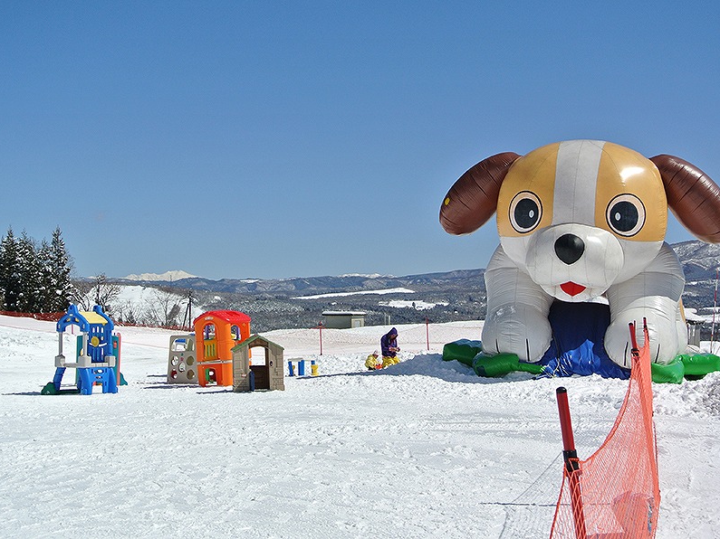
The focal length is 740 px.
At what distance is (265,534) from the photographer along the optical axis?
17.6 ft

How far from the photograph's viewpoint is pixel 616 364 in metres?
14.0

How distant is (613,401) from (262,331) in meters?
31.9

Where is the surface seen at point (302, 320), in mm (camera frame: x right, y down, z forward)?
(-4949, 4372, 63416)

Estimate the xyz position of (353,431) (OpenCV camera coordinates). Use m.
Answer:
(-0.08, 2.06, 9.41)

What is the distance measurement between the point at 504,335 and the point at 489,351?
0.53 m

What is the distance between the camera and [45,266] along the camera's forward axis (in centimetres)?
5182

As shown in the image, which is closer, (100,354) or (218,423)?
(218,423)

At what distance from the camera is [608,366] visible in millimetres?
14155

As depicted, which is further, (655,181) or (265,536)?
(655,181)

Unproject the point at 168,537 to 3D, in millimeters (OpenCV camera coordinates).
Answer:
(-1362, 1915, 5295)

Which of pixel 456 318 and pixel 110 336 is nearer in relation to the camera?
pixel 110 336

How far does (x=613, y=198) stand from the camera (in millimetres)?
13429

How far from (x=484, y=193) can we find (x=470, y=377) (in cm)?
376

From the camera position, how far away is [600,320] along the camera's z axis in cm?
1513

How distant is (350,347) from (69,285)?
3060cm

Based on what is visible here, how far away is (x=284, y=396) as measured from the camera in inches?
541

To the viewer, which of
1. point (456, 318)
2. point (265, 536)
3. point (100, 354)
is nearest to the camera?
point (265, 536)

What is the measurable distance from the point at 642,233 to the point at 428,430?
6.52m

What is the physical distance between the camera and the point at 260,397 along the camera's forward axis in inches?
540

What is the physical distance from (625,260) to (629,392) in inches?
315

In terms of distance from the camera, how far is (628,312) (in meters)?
13.9

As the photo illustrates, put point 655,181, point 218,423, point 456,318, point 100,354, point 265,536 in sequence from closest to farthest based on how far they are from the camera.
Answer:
point 265,536 → point 218,423 → point 655,181 → point 100,354 → point 456,318
